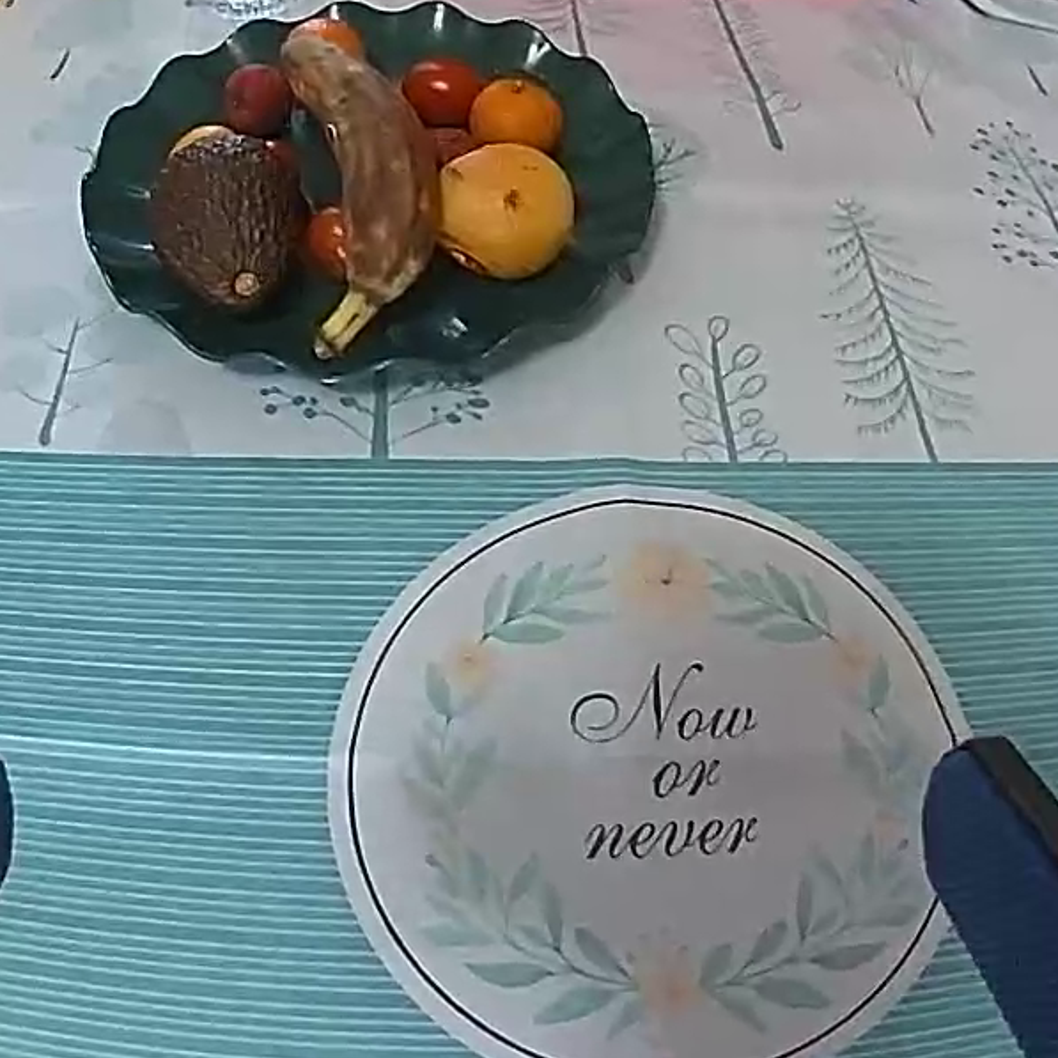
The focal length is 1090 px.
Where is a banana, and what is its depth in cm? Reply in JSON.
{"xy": [387, 160], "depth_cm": 39.1}
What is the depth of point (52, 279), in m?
0.442
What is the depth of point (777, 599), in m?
0.354
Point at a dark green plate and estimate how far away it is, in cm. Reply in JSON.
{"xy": [456, 319], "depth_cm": 41.8}
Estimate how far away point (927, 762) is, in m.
0.318
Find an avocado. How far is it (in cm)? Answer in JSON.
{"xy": [218, 208], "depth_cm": 38.5}
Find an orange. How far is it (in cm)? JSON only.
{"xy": [514, 112], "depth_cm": 45.5}
